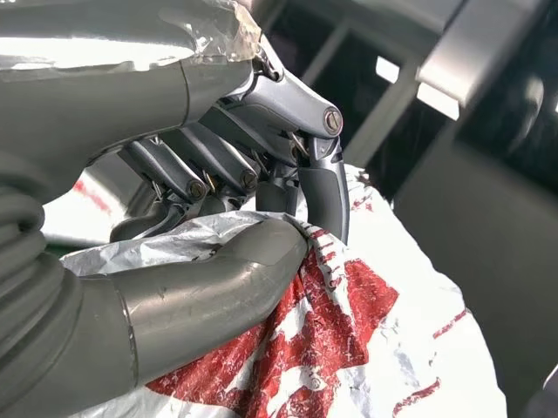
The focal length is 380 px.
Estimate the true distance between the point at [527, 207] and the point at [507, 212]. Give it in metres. 0.012 m or so.
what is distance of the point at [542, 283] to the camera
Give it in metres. I'd say 0.226 m.
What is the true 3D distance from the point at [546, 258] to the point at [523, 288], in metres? About 0.024 m apart.
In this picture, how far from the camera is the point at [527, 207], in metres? 0.231 m or so.
